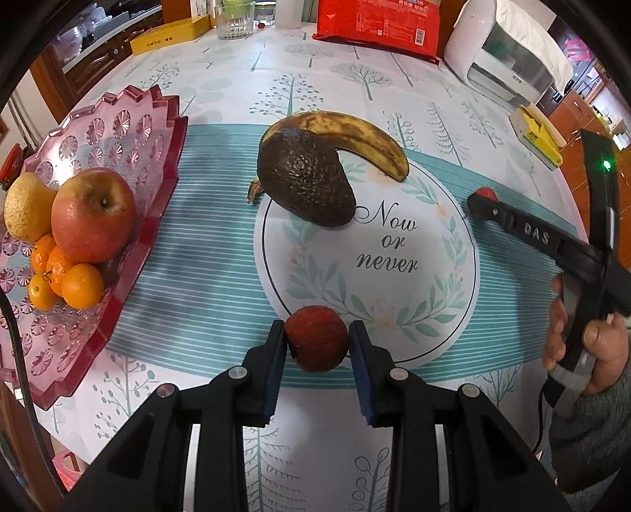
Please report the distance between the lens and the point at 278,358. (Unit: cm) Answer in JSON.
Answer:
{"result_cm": 9.2}
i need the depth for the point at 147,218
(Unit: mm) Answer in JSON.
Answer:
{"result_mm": 96}
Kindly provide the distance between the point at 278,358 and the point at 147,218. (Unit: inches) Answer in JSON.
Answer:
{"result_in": 3.5}
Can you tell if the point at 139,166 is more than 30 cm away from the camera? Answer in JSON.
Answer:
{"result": false}
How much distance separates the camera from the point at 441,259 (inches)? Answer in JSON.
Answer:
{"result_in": 7.5}
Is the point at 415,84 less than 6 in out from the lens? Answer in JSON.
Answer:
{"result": false}
